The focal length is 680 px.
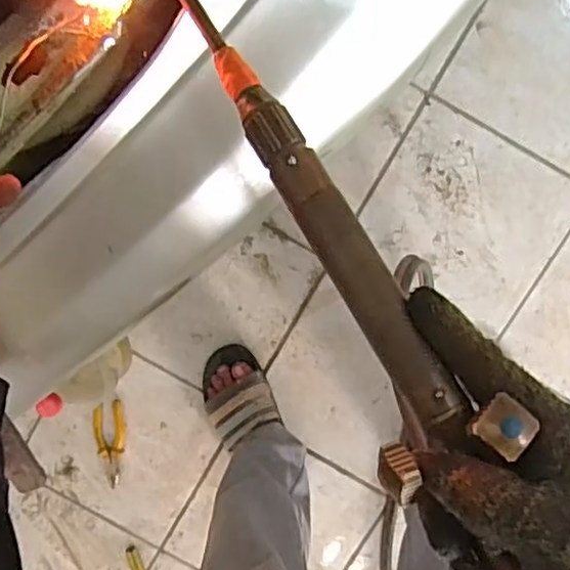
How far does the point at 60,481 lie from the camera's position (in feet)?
3.981

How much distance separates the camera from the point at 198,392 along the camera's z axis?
118.1cm

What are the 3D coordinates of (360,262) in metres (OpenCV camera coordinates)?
(0.037, -0.011, 0.330)

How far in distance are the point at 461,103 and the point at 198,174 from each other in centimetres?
76.8

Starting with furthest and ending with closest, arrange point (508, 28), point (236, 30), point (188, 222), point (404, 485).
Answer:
1. point (508, 28)
2. point (188, 222)
3. point (236, 30)
4. point (404, 485)

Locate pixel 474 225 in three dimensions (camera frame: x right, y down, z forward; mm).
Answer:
(314, -98, 1139)

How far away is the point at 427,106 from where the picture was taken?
1118 millimetres

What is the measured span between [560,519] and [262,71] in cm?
31.0

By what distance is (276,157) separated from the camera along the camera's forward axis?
1.124ft

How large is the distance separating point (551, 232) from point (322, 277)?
1.253 ft

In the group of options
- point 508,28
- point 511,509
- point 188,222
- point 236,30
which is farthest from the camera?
point 508,28

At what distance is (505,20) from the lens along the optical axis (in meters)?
1.106

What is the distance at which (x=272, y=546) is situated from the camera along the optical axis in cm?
83.9

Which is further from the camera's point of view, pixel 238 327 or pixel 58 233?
pixel 238 327

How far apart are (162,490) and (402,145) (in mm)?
735

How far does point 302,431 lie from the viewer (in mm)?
1191

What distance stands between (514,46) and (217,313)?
64.9cm

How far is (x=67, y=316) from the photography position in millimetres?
492

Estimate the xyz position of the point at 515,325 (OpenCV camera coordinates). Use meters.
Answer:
(0.388, 0.070, 1.153)

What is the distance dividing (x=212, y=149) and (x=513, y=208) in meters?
0.798

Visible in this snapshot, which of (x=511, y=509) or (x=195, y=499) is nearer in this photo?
(x=511, y=509)

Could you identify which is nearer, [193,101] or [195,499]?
[193,101]

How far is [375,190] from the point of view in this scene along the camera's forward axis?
1130mm
